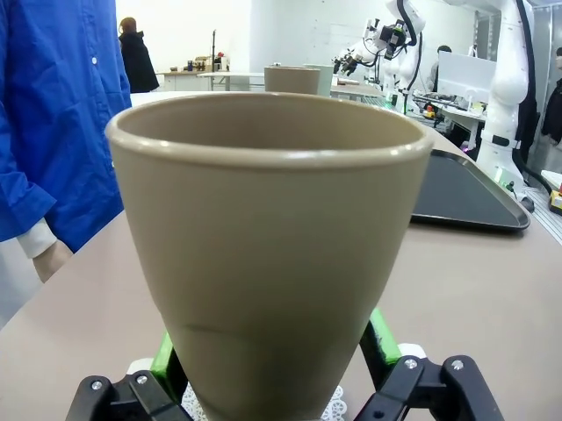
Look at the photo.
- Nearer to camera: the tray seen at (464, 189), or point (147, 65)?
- the tray seen at (464, 189)
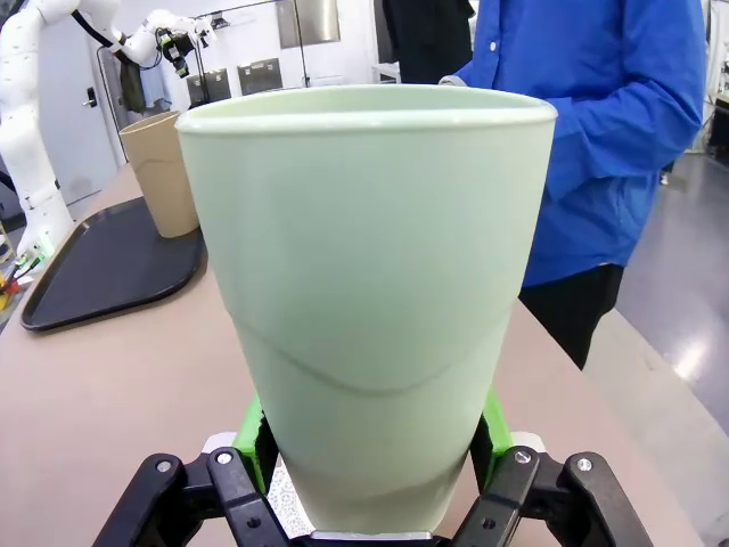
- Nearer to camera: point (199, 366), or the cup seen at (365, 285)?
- the cup seen at (365, 285)
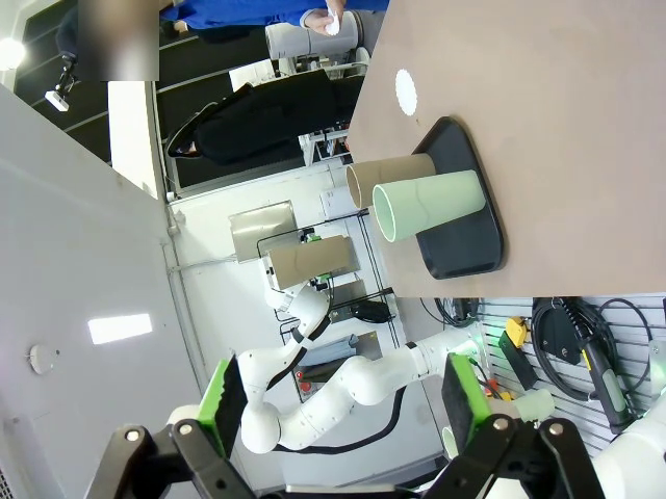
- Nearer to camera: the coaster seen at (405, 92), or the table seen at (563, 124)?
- the table
